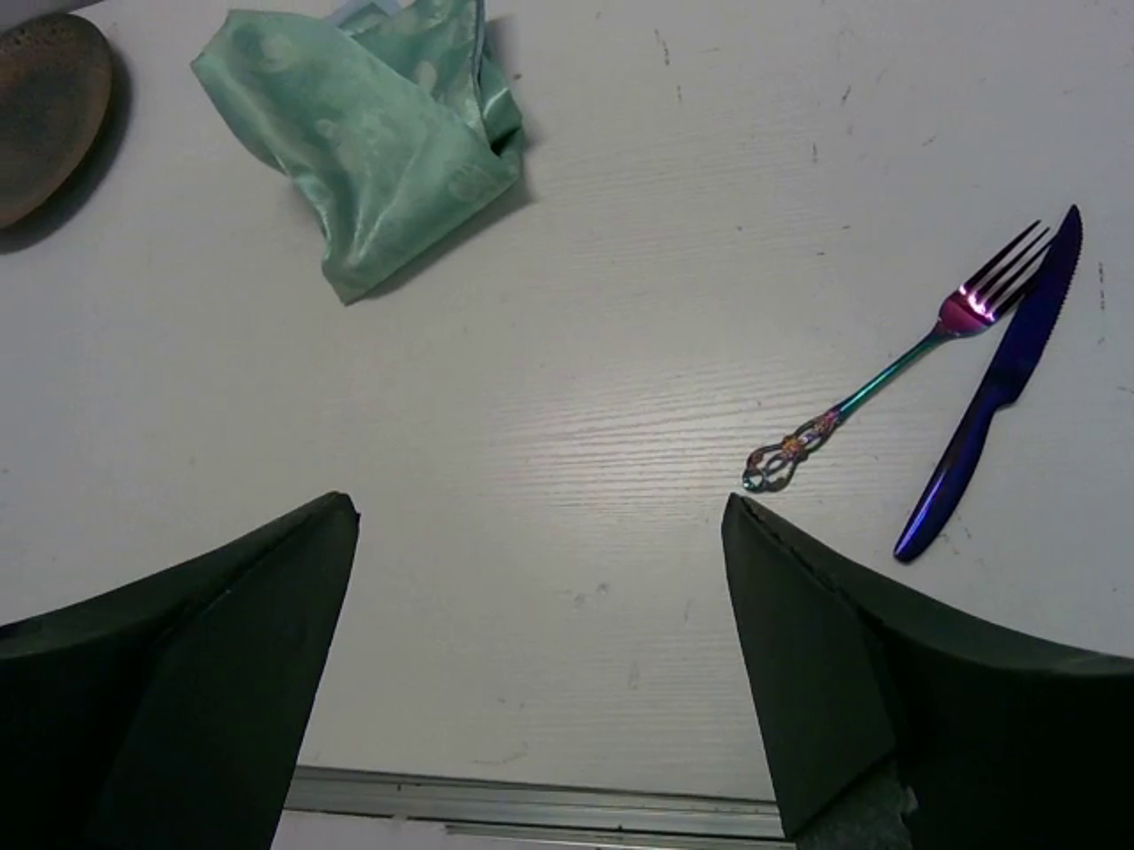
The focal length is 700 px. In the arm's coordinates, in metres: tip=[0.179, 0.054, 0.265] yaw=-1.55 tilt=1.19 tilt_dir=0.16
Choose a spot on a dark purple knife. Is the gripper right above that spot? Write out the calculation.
Dark purple knife: at (1025, 337)
Where the gripper would land: (700, 588)
Error right in the image ~ 0.175 m
Error up in the image ~ 0.125 m
Image right, in the arm's axes = (cos(yaw), sin(yaw)) = (cos(-1.55), sin(-1.55)) = (0.021, -1.000)
Image up, in the arm's axes = (-sin(yaw), cos(yaw)) = (1.000, 0.021)
Move = error right * image right + error up * image up = 0.175 * (0.021, -1.000) + 0.125 * (1.000, 0.021) = (0.129, -0.172) m
Target = tip + move = (0.179, 0.054) + (0.129, -0.172) = (0.308, -0.118) m
Distance to move = sqrt(0.129**2 + (-0.172)**2) = 0.215 m
Lined up (within 0.02 m)? 0.215 >= 0.02, so no
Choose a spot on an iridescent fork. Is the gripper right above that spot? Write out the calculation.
Iridescent fork: at (994, 291)
Where the gripper would land: (700, 588)
Error right in the image ~ 0.164 m
Error up in the image ~ 0.154 m
Image right, in the arm's axes = (cos(yaw), sin(yaw)) = (cos(-1.55), sin(-1.55)) = (0.021, -1.000)
Image up, in the arm's axes = (-sin(yaw), cos(yaw)) = (1.000, 0.021)
Move = error right * image right + error up * image up = 0.164 * (0.021, -1.000) + 0.154 * (1.000, 0.021) = (0.157, -0.161) m
Target = tip + move = (0.179, 0.054) + (0.157, -0.161) = (0.336, -0.107) m
Distance to move = sqrt(0.157**2 + (-0.161)**2) = 0.225 m
Lined up (within 0.02 m)? 0.225 >= 0.02, so no
